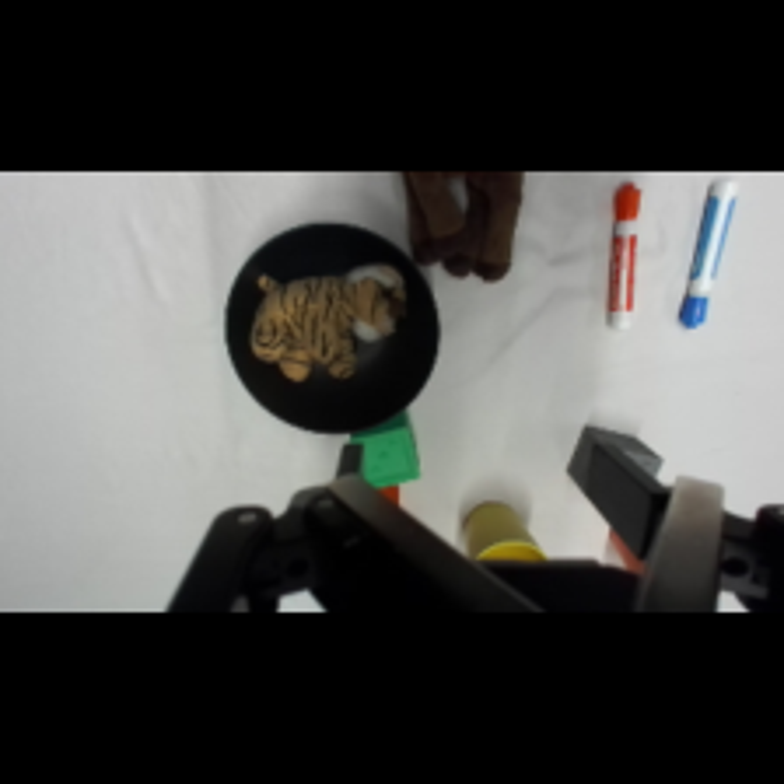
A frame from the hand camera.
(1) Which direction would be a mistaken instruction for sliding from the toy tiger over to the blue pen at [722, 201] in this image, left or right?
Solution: left
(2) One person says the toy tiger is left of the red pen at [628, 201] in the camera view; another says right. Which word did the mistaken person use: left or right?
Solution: right
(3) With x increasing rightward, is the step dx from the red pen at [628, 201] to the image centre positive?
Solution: no
